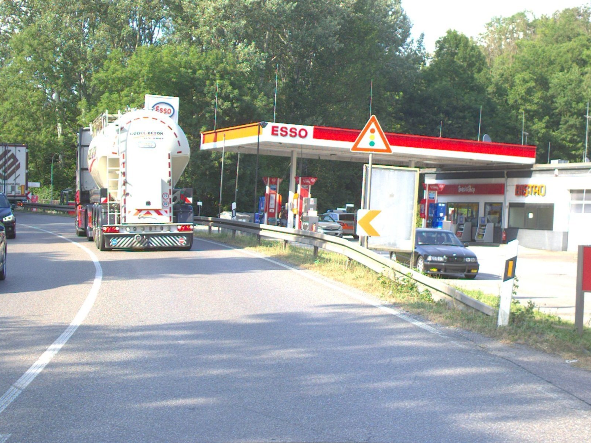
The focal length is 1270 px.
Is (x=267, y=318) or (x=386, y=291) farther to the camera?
(x=386, y=291)

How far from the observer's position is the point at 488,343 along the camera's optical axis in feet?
44.6

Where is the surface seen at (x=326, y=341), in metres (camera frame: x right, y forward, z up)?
(0.33, 13.38, -1.26)

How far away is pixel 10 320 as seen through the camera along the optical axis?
51.7 feet

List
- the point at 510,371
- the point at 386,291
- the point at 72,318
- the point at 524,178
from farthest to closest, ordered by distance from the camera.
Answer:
1. the point at 524,178
2. the point at 386,291
3. the point at 72,318
4. the point at 510,371

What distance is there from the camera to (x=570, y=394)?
1014 cm

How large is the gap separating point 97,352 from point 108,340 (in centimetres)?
107

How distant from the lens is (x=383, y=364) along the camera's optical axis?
11.7 m

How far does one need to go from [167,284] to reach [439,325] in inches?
311

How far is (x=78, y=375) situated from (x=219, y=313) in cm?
576

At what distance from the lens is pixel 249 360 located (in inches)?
468

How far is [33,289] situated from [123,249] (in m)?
12.5

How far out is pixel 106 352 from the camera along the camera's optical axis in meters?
12.5

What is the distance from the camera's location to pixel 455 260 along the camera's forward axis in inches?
1394

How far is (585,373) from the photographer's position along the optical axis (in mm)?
11947

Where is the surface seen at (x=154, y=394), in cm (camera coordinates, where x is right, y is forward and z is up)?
(-111, 996, -135)

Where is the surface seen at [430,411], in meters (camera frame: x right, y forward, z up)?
(0.97, 9.11, -1.36)

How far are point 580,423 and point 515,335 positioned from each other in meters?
5.26

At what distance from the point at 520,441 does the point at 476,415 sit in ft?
2.96

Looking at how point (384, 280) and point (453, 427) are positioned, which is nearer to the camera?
point (453, 427)

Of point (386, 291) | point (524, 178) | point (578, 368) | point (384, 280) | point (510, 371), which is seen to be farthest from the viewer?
point (524, 178)

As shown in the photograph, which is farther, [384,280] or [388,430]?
[384,280]

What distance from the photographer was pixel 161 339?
1371cm
